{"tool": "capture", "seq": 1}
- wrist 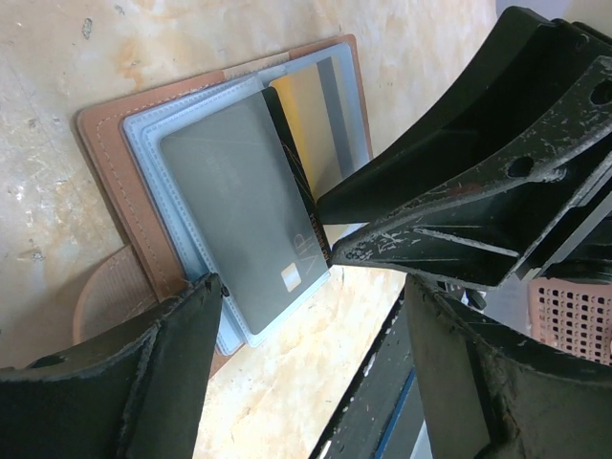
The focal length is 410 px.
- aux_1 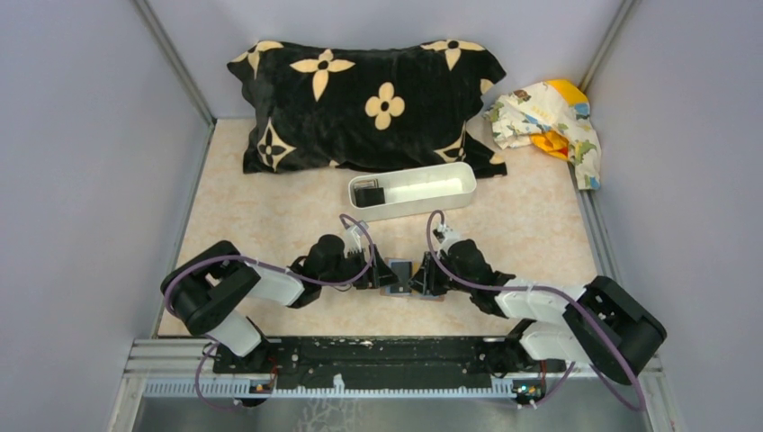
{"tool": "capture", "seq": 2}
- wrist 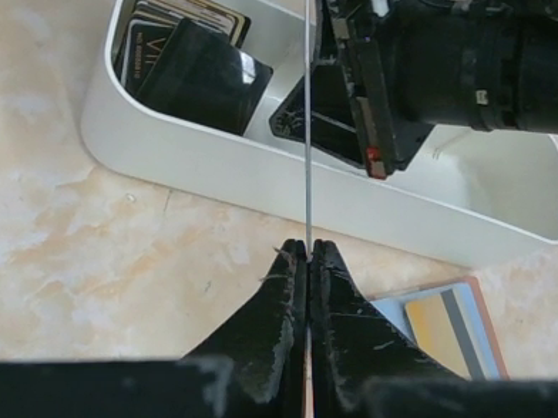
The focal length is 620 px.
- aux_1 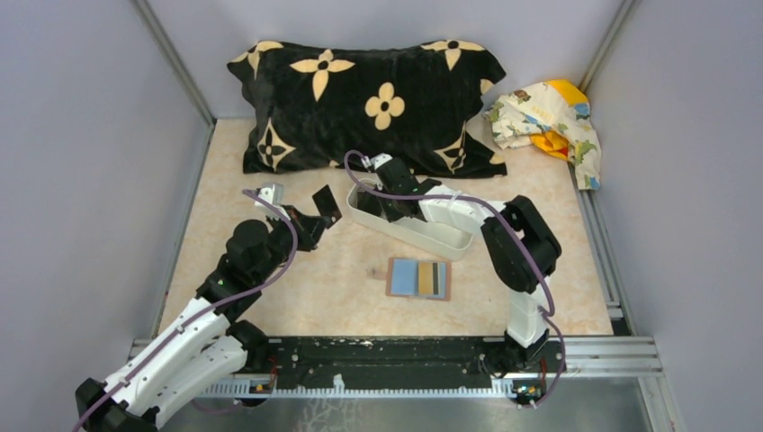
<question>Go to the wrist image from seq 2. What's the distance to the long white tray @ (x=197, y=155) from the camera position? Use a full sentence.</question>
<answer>The long white tray @ (x=197, y=155) is at a depth of 333 millimeters.</answer>
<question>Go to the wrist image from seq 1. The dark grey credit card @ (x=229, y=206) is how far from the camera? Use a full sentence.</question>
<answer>The z-distance from the camera to the dark grey credit card @ (x=229, y=206) is 154 millimeters.</answer>
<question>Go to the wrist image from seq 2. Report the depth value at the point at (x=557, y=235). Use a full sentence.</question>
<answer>The camera sees the point at (x=557, y=235) at a depth of 428 millimeters.</answer>
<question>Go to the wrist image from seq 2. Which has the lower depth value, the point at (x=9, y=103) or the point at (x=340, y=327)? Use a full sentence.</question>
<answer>Out of the point at (x=9, y=103) and the point at (x=340, y=327), closest to the camera is the point at (x=340, y=327).</answer>
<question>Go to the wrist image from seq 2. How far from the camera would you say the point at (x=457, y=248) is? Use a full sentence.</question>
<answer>The distance between the lens and the point at (x=457, y=248) is 432 millimeters.</answer>
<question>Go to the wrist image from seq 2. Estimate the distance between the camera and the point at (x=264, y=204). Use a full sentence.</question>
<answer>The point at (x=264, y=204) is at a depth of 390 millimeters.</answer>
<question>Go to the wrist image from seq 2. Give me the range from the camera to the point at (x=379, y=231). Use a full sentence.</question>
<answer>The camera sees the point at (x=379, y=231) at a depth of 415 millimeters.</answer>
